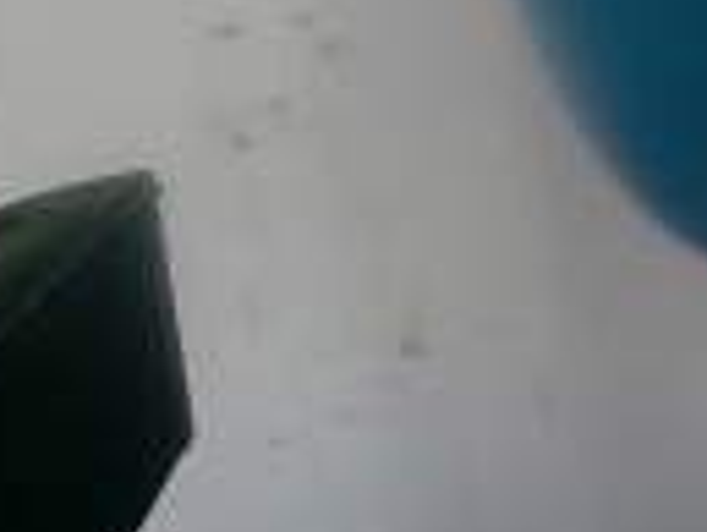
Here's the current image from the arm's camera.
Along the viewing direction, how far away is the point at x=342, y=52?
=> 32.8 cm
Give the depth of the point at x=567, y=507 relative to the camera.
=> 35.5 cm
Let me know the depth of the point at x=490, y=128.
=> 32.0 cm
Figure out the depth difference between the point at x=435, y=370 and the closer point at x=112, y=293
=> 26.1 cm
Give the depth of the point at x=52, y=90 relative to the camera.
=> 36.7 cm
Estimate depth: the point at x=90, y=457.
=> 9.1 cm
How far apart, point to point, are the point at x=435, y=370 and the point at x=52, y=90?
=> 13.6 cm
